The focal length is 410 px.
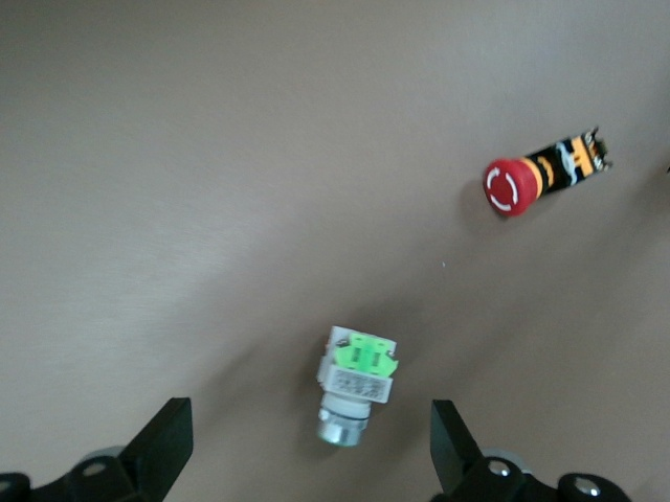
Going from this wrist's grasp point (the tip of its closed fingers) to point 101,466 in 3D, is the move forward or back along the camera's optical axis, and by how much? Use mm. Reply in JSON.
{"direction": "back", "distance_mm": 61}

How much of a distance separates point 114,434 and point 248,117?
0.650 feet

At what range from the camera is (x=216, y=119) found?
0.24 metres

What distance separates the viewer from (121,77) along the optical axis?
235 millimetres

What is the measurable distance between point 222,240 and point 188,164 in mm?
49

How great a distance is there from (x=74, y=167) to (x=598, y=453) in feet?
1.27

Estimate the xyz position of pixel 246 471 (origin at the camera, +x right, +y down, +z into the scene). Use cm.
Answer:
(-5.4, 12.6, 23.5)

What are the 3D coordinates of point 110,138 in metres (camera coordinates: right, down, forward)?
(-0.131, -0.067, 0.231)

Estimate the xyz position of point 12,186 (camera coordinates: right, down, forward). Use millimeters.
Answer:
(-178, -38, 219)

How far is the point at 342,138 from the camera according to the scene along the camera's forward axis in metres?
0.26

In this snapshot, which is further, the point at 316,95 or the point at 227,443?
the point at 316,95

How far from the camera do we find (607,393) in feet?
0.95

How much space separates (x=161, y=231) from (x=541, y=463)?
0.29 metres

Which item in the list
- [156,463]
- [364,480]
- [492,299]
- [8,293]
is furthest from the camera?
[492,299]

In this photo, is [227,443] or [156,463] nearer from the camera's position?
[156,463]

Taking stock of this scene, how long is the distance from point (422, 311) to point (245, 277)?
115mm

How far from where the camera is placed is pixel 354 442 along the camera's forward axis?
226mm

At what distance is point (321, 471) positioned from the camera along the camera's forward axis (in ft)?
0.80

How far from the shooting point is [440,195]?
0.27 meters

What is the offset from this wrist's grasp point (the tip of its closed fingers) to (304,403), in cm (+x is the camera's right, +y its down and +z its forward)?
(-1.0, 2.7, 8.1)

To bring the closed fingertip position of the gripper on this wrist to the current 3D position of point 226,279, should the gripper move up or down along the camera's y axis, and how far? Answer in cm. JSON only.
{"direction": "up", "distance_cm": 4.8}

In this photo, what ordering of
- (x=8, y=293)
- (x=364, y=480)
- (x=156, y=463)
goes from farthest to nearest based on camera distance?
1. (x=364, y=480)
2. (x=8, y=293)
3. (x=156, y=463)

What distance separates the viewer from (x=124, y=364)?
0.739 ft

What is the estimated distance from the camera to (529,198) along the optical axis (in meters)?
0.25

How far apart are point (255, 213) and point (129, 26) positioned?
13.3cm

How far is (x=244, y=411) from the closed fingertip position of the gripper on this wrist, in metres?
0.09

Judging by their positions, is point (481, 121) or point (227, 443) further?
point (481, 121)
